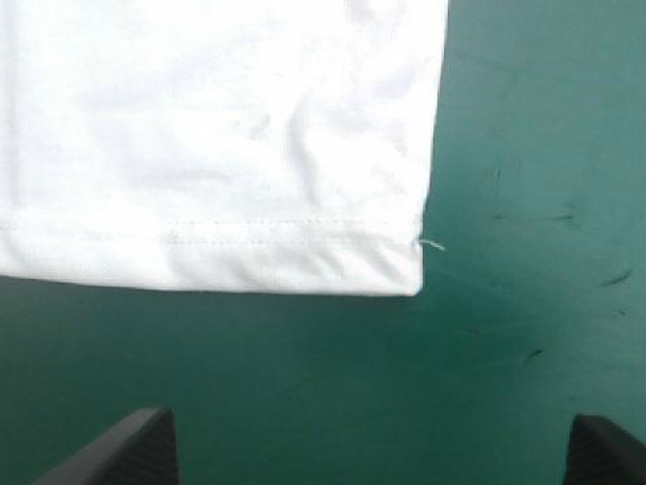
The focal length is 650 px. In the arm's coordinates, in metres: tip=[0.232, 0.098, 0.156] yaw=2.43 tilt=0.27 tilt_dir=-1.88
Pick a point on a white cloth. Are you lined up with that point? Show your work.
White cloth: at (152, 144)
Going straight down, the gripper lands at: (395, 363)
Offset right in the picture ~ -0.072 m
Offset up in the picture ~ 0.063 m
Picture right, in the arm's axes = (cos(yaw), sin(yaw)) = (cos(2.43), sin(2.43)) = (-0.757, 0.653)
Picture up, in the arm's axes = (-sin(yaw), cos(yaw)) = (-0.653, -0.757)
Move = offset right * picture right + offset up * picture up = -0.072 * (-0.757, 0.653) + 0.063 * (-0.653, -0.757) = (0.013, -0.095) m
Goal = tip + move = (0.232, 0.098) + (0.013, -0.095) = (0.245, 0.003) m
Length of the move = sqrt(0.013**2 + (-0.095)**2) = 0.096 m
Lined up (within 0.02 m)? 0.096 >= 0.02, so no
